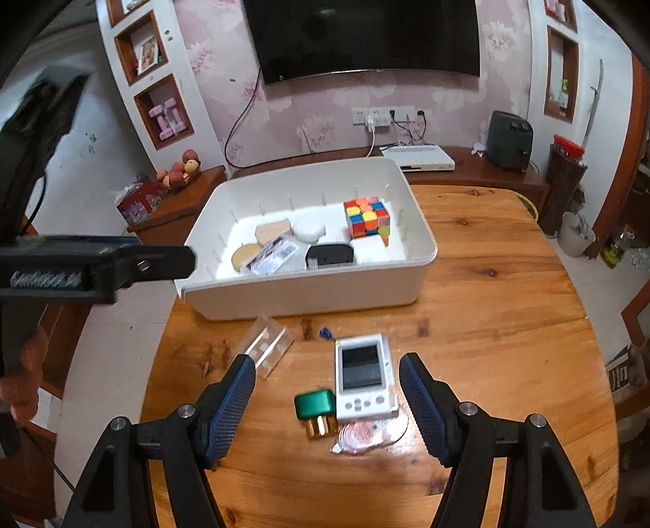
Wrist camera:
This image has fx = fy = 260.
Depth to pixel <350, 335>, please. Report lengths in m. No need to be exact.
approximately 0.28 m
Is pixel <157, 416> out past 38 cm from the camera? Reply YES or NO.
NO
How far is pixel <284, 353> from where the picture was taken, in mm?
approximately 278 mm
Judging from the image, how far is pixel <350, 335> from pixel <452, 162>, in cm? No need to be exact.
approximately 106 cm
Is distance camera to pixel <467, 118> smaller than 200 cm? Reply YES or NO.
YES
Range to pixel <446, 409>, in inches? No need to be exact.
approximately 3 in
